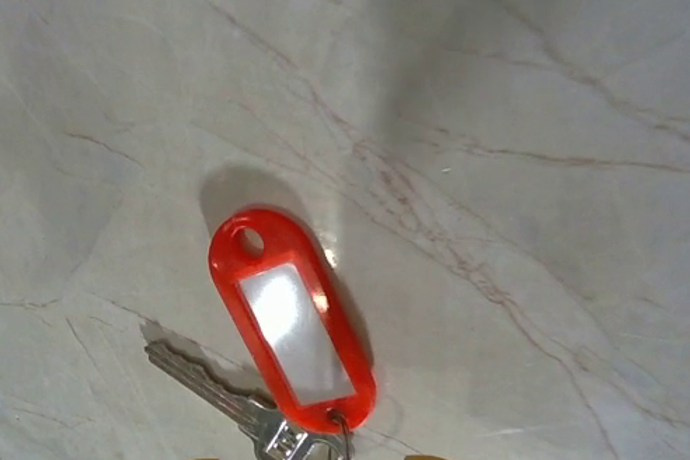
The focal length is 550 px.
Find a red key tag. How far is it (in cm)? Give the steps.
Location: (269, 272)
Opposite edges: (239, 212), (340, 415)
Size in the image = √((340 - 239)² + (415 - 212)²) = 227 px
Real size ≈ 4.6 cm
Distance = focal length × real size / size in the image = 550 × 4.6 / 227 = 11.1 cm
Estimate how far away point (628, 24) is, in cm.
6.8
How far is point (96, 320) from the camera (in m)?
0.14
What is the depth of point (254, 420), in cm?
12.6
